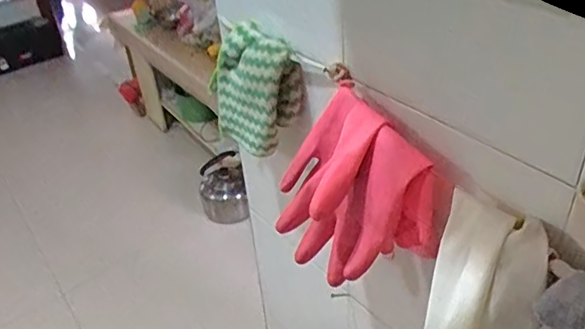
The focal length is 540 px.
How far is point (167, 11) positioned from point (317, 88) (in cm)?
176.5

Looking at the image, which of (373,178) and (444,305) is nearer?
(444,305)

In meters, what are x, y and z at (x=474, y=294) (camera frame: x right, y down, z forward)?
(0.137, 0.098, 0.408)

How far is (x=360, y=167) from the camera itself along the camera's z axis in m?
0.498

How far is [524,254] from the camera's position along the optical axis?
0.389 metres

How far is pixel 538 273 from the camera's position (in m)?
0.385

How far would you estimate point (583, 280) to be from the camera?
36.4 cm

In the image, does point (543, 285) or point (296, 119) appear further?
point (296, 119)

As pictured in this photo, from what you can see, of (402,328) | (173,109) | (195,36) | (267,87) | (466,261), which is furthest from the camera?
(173,109)

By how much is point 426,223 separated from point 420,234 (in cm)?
1.4

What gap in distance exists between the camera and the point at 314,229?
554mm

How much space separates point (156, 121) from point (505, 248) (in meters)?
2.078

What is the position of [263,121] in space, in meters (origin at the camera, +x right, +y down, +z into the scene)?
(-0.034, -0.050, 0.630)

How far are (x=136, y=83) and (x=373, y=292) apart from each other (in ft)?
6.334

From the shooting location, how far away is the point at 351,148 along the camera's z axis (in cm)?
49.6

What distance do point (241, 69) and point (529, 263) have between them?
382 millimetres

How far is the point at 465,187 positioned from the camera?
0.466m

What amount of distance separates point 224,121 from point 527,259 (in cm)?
40.1

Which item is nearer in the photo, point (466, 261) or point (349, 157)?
point (466, 261)

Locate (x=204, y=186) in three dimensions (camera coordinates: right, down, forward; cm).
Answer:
(-31.5, 7.9, 194.2)

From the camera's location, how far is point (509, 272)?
392 millimetres

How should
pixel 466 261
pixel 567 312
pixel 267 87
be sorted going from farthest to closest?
pixel 267 87, pixel 466 261, pixel 567 312

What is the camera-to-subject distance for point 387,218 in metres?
0.500
